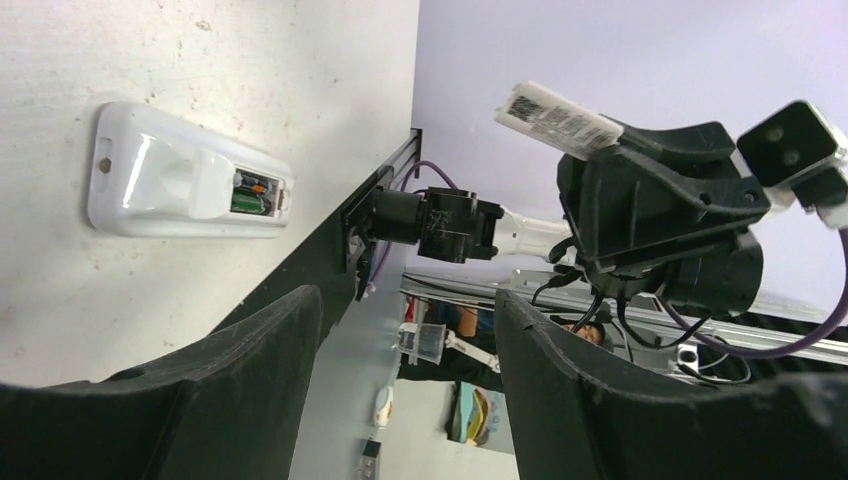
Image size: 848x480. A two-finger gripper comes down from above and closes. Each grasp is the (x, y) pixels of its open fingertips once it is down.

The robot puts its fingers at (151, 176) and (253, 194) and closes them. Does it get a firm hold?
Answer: No

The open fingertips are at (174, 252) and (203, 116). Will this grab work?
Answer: Yes

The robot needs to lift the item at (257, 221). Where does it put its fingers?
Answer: [[197, 257], [217, 115]]

